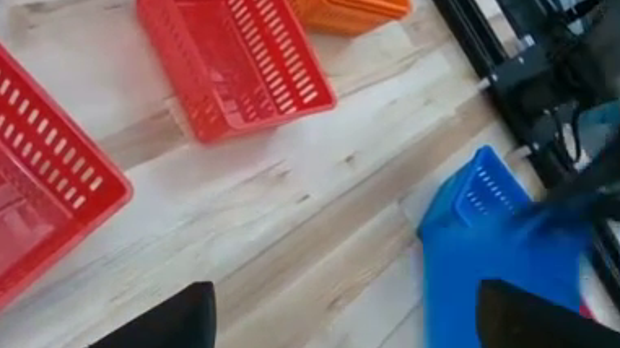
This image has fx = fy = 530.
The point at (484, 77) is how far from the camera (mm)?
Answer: 763 mm.
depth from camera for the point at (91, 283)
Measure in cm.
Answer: Estimated at 31.5 cm.
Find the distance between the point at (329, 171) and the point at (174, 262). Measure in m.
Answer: Best guess: 0.183 m.
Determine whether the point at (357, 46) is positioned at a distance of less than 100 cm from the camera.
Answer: yes
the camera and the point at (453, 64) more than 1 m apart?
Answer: no
